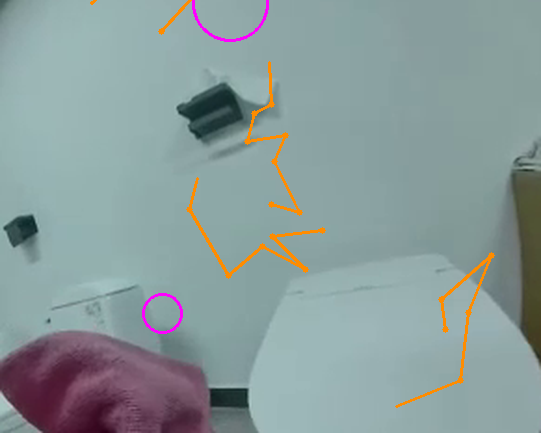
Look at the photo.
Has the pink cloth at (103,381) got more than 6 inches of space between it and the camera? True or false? false
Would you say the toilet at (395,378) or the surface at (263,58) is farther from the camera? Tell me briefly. I think the surface at (263,58).
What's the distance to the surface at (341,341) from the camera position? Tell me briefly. 16.4 inches, roughly.
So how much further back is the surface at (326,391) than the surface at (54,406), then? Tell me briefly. Something like 9.0 inches.
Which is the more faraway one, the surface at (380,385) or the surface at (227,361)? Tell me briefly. The surface at (227,361), it's more distant.
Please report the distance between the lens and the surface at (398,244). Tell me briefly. Maybe 34.6 inches.
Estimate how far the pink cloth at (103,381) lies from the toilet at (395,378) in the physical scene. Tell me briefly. About 12.6 inches.
